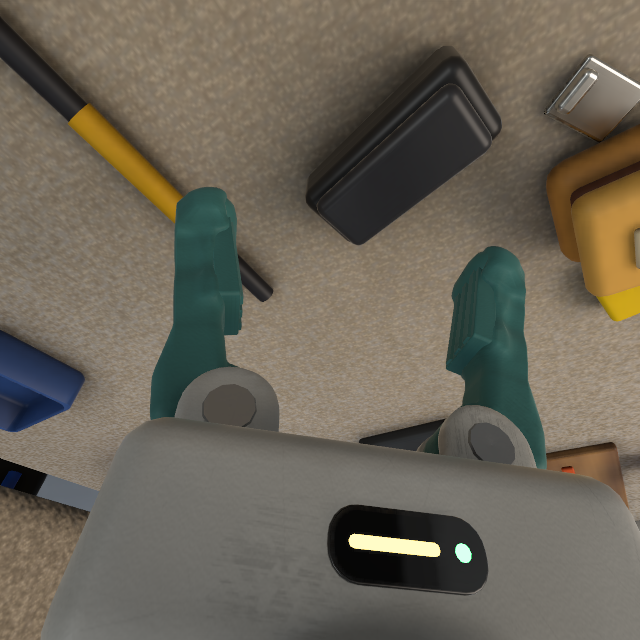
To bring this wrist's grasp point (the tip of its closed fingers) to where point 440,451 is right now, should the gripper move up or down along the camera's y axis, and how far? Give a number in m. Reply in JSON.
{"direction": "down", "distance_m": 0.050}

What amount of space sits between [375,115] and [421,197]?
3.3cm

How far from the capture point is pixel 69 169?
6.40 inches

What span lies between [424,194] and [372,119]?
3.2cm

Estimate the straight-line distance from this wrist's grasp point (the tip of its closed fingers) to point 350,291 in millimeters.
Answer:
89

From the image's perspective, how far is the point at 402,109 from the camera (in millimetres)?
121

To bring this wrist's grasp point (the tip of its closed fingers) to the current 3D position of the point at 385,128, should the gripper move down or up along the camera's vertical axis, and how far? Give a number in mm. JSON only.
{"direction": "up", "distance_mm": 40}

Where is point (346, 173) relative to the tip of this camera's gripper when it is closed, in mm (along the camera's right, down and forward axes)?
(-1, -29, 16)

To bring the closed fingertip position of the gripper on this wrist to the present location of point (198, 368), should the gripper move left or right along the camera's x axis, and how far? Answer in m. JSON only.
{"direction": "left", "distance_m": 0.034}

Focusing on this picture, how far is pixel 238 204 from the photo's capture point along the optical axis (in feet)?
0.563

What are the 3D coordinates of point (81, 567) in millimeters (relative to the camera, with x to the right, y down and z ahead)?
(-24, 25, 37)

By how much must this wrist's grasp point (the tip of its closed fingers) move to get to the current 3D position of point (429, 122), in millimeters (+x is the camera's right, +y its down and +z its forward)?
(23, -36, -6)

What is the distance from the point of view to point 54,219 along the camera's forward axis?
0.182 metres

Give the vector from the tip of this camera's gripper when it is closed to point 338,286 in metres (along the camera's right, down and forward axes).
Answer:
(0.000, 0.006, 0.086)

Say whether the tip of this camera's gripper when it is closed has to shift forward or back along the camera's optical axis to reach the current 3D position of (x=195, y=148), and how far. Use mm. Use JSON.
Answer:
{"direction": "forward", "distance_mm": 33}

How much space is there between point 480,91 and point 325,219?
6.4 cm

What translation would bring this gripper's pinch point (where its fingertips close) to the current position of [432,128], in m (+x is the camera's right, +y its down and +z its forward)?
(0.024, -0.035, -0.005)

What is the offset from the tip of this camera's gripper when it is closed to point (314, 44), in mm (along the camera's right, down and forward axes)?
(-12, -69, 5)

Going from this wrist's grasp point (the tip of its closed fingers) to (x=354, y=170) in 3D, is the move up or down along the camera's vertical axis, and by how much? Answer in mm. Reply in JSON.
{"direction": "up", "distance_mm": 28}

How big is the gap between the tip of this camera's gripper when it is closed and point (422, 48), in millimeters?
71
